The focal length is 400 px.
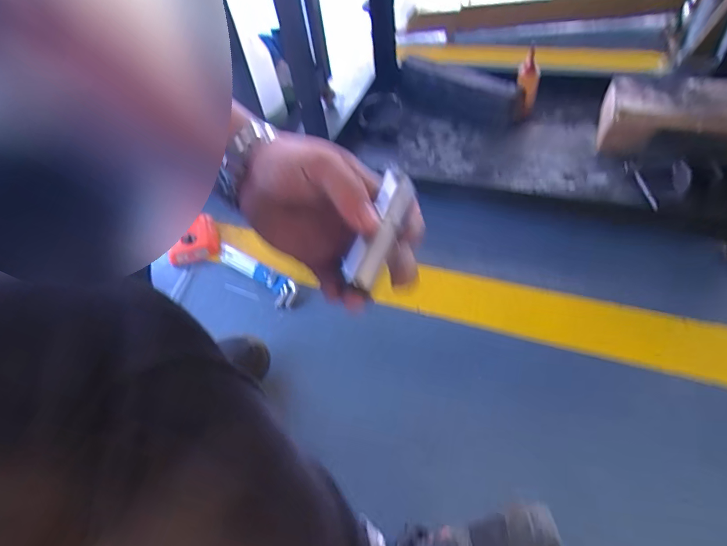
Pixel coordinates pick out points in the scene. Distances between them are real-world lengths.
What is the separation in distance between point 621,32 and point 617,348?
3.668ft

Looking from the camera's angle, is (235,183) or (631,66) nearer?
(235,183)

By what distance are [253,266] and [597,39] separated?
4.266ft

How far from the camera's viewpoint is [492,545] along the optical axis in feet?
1.13

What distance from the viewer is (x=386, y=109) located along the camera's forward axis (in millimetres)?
1016

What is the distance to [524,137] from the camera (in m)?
0.90

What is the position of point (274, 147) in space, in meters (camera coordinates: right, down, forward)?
(-0.063, -0.089, 0.284)

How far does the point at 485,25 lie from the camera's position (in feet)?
4.19

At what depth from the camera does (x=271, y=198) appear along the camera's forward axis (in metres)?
0.28

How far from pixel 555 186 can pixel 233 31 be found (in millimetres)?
707

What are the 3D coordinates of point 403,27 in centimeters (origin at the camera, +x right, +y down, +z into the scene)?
(16.5, -100.2, 163.9)

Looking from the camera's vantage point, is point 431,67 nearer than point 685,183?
No

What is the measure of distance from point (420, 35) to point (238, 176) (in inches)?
56.17

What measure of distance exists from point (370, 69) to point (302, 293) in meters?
0.85

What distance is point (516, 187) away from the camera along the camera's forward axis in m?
0.76

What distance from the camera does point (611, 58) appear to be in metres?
1.09

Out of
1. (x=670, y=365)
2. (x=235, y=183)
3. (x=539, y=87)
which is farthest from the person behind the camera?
(x=539, y=87)

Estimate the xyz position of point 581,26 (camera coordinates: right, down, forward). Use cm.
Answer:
(66.3, -74.8, 121.8)

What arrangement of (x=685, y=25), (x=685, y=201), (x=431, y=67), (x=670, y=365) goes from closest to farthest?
(x=670, y=365), (x=685, y=201), (x=431, y=67), (x=685, y=25)

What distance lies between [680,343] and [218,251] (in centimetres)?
84.7

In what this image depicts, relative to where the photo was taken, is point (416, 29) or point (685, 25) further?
point (416, 29)

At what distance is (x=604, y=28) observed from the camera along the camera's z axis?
123.4 centimetres

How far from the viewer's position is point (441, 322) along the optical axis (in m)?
0.70
